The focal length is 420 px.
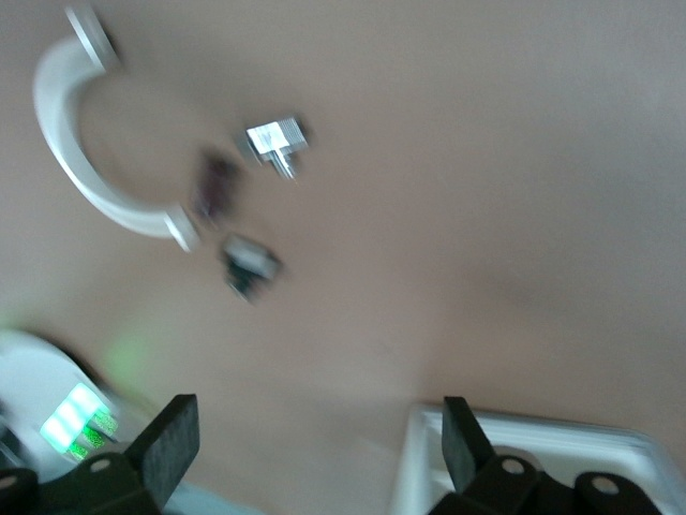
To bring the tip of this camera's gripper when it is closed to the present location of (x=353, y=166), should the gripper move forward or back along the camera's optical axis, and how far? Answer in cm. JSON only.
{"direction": "forward", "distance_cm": 20.6}

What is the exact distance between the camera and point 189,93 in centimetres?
35.4

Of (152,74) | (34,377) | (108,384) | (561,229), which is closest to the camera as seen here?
(152,74)

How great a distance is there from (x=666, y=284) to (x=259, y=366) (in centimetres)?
45.5

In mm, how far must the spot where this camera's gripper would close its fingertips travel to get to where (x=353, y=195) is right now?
254

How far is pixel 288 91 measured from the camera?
1.120 ft

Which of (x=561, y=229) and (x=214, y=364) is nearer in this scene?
(x=561, y=229)

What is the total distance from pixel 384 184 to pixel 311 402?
334 mm

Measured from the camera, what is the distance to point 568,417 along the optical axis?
1.684 ft

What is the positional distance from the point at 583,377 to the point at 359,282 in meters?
0.28

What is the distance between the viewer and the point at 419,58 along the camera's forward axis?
314 millimetres

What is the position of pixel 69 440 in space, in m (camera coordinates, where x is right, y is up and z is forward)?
(-0.417, -0.268, 0.618)

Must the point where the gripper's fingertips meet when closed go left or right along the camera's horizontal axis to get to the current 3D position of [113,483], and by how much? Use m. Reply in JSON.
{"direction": "left", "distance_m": 0.044}

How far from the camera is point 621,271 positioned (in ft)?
1.28

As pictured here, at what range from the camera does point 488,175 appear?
0.36 metres

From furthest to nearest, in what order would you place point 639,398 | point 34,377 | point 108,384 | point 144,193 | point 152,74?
point 108,384 > point 34,377 > point 639,398 > point 144,193 > point 152,74

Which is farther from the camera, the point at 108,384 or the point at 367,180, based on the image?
the point at 108,384

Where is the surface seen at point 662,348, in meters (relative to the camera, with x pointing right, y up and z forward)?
(0.333, -0.090, 0.433)

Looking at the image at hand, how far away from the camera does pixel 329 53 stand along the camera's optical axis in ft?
1.05

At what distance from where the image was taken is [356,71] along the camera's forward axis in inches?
12.83

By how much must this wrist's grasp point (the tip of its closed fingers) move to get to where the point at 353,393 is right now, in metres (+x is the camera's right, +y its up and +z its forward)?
(0.019, -0.109, 0.378)

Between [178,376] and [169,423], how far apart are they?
0.49 m

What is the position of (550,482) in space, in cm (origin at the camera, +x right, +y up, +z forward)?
(5.3, -5.7, 10.7)

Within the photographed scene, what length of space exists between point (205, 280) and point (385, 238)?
212 mm

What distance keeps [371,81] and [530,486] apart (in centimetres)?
30.4

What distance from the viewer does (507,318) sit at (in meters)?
0.44

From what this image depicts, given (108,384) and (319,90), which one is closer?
(319,90)
